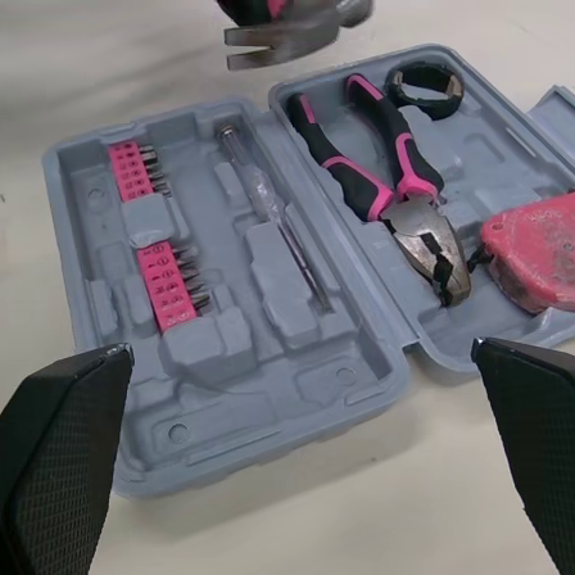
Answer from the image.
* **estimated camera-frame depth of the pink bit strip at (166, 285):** 22 centimeters
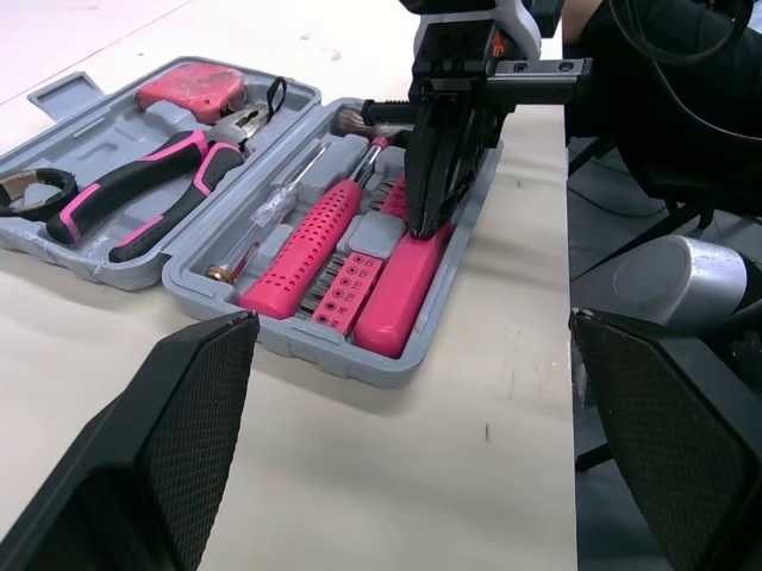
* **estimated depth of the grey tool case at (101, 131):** 28 centimeters
